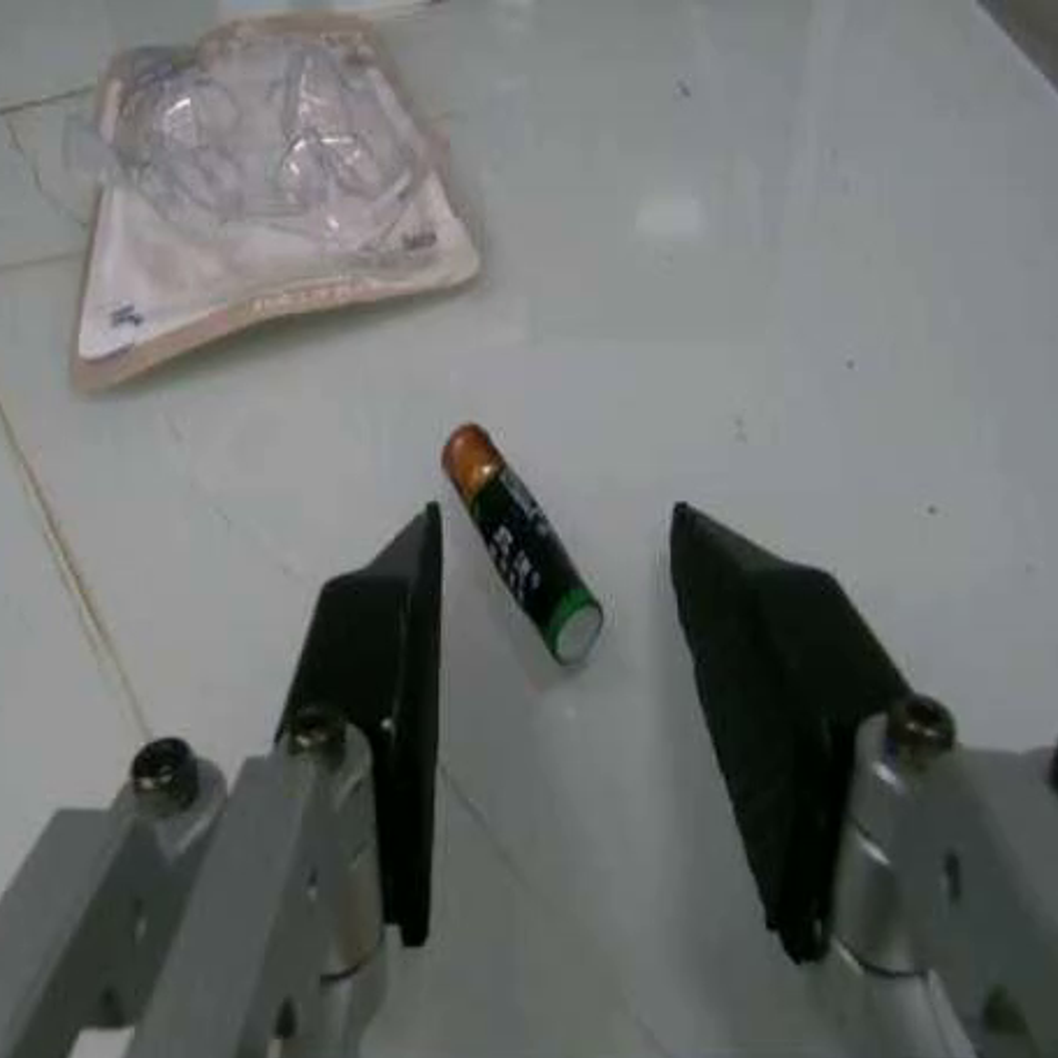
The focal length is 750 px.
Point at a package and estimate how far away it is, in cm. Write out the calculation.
Position in the image: (263, 161)
Endpoints: (94, 226), (424, 130)
Span in the image = sqrt((424 - 94)^2 + (226 - 130)^2) = 344 px
Actual span ≈ 9.2 cm
Distance from the camera = focal length * actual span / span in the image = 750 * 9.2 / 344 = 20.1 cm
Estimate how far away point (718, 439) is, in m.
0.13
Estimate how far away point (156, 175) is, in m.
0.21
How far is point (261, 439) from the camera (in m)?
0.14
